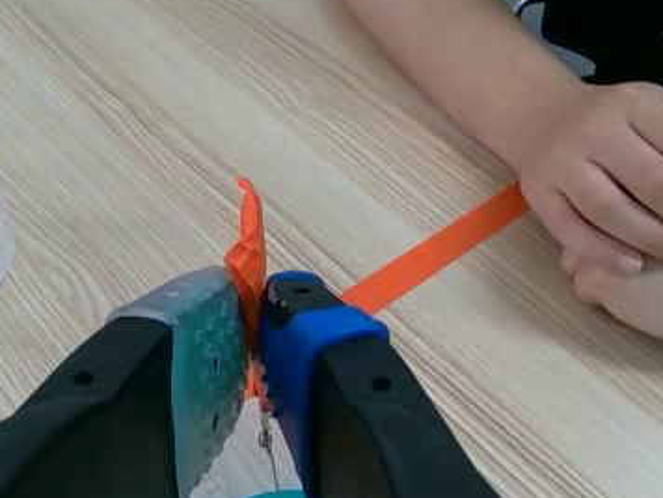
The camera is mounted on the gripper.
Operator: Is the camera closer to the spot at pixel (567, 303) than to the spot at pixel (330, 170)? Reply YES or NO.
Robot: YES
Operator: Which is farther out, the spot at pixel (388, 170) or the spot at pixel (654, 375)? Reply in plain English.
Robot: Probably the spot at pixel (388, 170).
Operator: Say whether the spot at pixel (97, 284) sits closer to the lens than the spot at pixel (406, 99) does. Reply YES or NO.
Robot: YES
